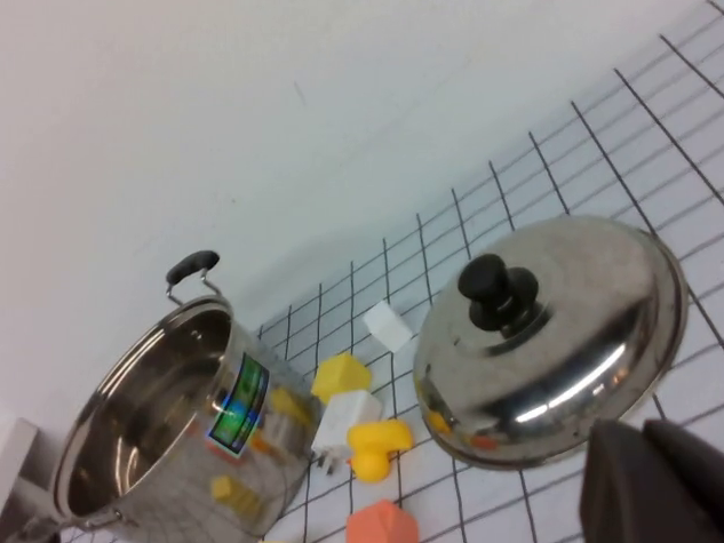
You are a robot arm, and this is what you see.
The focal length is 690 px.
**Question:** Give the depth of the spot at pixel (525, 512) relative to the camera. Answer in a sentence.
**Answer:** The depth is 43.6cm.

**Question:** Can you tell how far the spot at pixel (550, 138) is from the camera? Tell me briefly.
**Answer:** Approximately 69.6cm.

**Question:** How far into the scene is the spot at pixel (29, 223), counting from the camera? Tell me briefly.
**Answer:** Roughly 79.4cm from the viewpoint.

